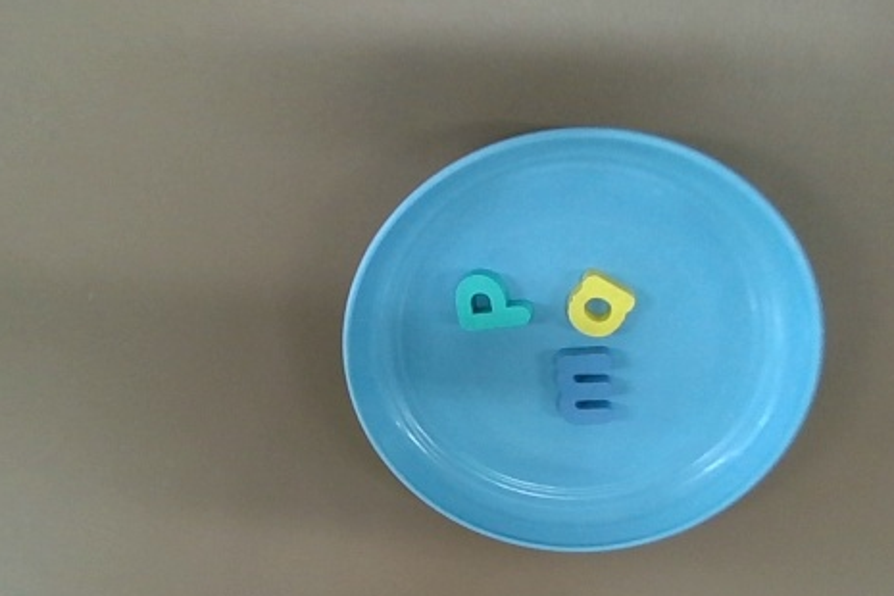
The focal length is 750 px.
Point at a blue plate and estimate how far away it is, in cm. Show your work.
Location: (702, 385)
Opposite edges: (345, 339), (821, 339)
Apparent size = 821 − 345 = 476 px
Physical size ≈ 19.5 cm
Distance = focal length × physical size / apparent size = 750 × 19.5 / 476 = 30.7 cm
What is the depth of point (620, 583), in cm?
39.8
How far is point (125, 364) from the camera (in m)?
0.37
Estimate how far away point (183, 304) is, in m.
0.35
